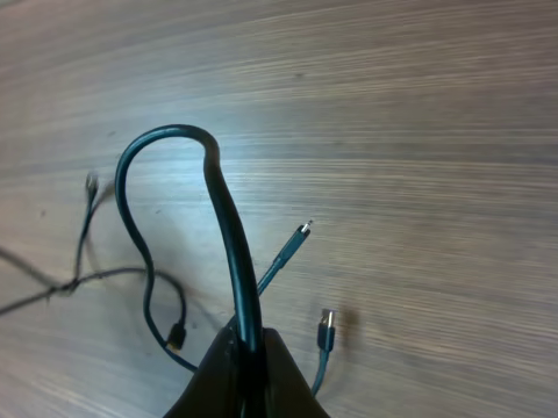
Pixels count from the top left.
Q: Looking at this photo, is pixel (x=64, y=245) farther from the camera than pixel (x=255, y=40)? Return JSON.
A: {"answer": true}
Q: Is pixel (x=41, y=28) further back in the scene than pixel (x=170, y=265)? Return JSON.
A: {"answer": true}
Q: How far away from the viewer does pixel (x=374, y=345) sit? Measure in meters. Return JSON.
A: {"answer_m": 0.312}
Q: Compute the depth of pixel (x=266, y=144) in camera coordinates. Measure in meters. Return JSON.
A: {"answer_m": 0.353}
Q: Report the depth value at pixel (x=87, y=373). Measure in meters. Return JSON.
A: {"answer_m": 0.434}
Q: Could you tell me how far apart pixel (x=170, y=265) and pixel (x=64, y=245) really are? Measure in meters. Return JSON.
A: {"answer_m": 0.168}
